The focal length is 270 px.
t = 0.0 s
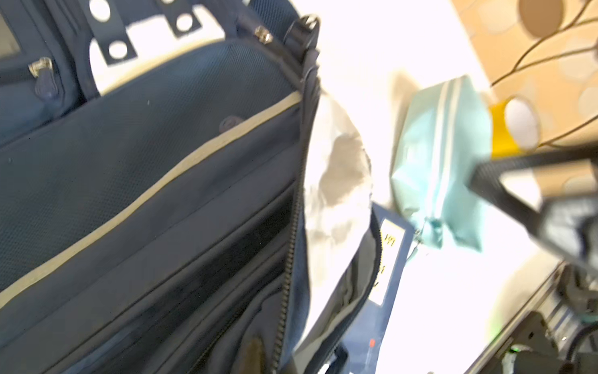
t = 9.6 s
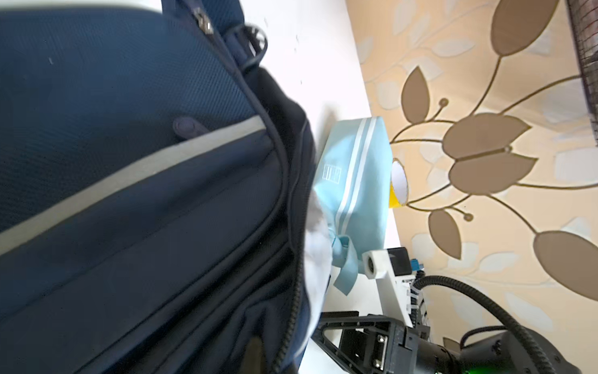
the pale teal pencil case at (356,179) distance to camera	0.394 meters
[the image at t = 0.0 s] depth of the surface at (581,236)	0.161 meters
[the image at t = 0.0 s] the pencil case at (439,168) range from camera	0.380 meters
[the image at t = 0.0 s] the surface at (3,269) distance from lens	0.137 meters
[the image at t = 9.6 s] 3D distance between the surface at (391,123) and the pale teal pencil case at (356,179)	0.329 meters
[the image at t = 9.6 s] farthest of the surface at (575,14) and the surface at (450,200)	The surface at (450,200)
